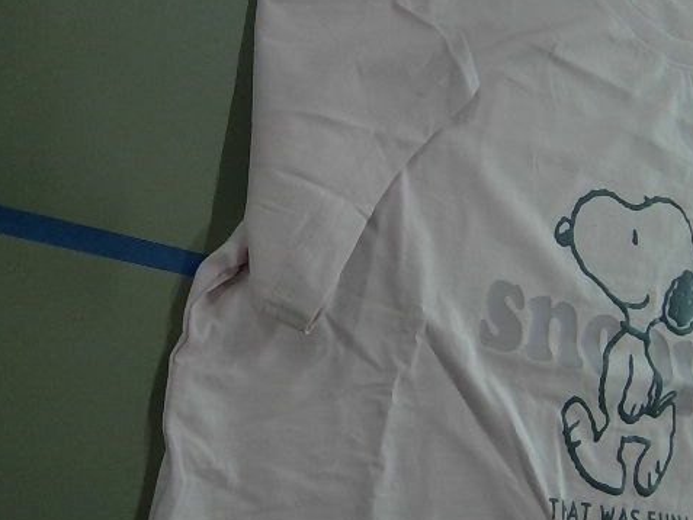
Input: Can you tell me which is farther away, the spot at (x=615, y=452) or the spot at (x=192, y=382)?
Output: spot at (x=615, y=452)
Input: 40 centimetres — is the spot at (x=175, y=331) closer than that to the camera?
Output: yes
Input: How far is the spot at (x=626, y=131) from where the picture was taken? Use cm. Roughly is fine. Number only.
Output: 40
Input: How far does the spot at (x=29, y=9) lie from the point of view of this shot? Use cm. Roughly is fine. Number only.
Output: 25
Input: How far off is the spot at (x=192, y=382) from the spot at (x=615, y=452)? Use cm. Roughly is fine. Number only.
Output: 24
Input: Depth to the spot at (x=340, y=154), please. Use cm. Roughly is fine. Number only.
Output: 31
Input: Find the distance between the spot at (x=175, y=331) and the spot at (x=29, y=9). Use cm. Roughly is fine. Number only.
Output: 14
